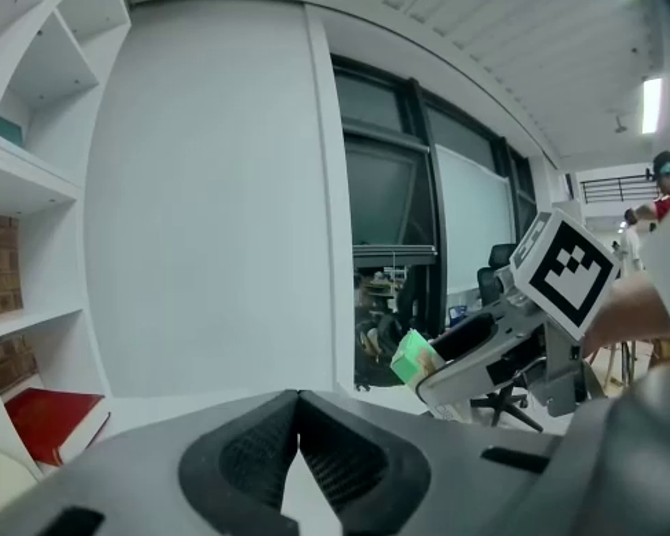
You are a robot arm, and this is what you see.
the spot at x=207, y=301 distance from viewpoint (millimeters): 646
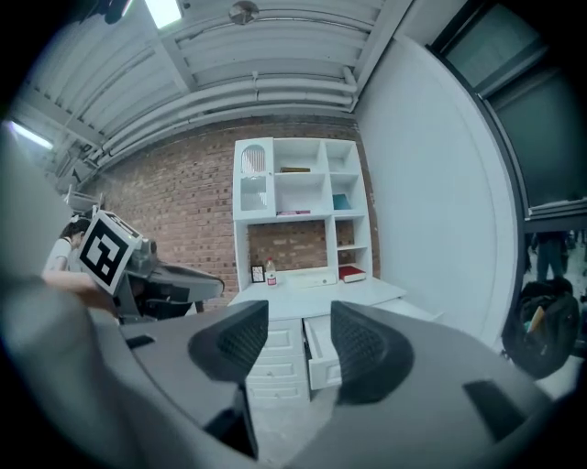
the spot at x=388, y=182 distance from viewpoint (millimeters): 1096
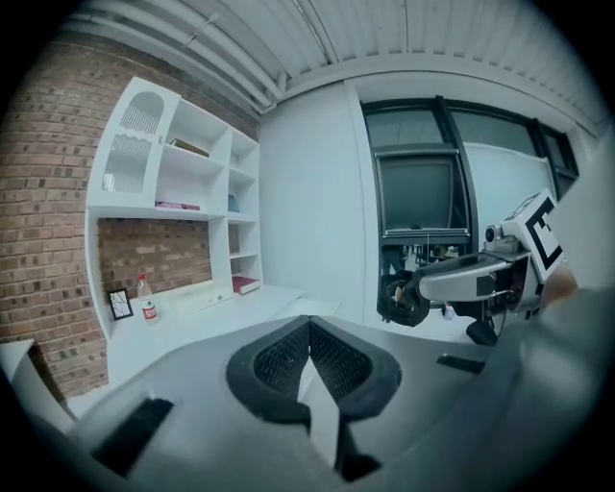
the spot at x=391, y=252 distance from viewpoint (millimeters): 1311
